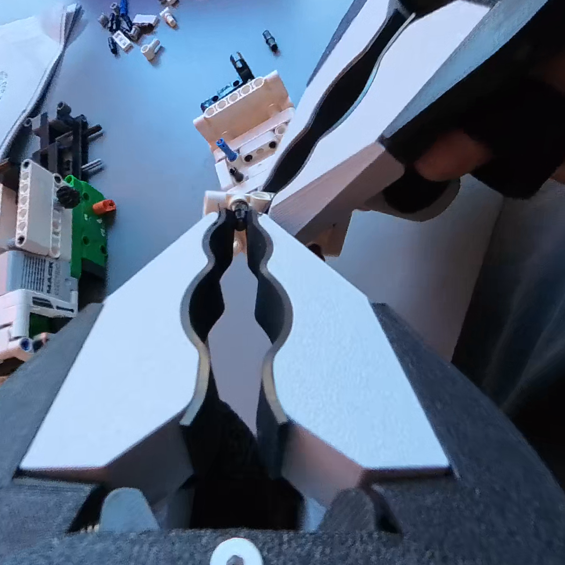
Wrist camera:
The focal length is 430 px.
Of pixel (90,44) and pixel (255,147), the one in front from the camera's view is pixel (255,147).
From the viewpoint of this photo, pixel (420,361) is 8.6cm away.
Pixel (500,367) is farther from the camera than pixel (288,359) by 23.0cm.
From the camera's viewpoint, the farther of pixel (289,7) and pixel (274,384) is pixel (289,7).
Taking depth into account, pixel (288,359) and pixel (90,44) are 38.5cm apart.
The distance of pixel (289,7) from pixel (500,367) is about 28.1cm.
